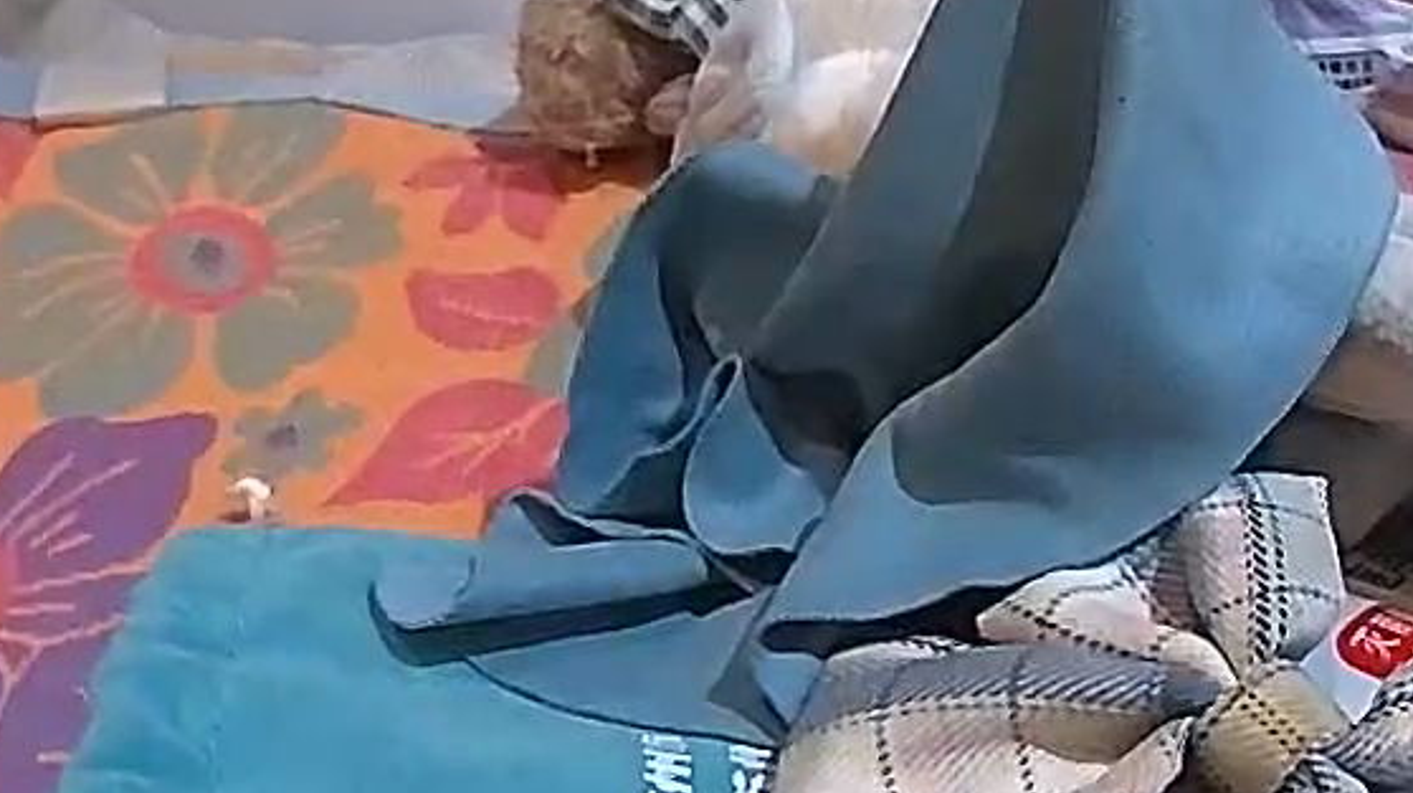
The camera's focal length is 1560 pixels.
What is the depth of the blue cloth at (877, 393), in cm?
16.5
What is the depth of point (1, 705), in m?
0.201
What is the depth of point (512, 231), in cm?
30.3
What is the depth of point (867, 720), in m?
0.149
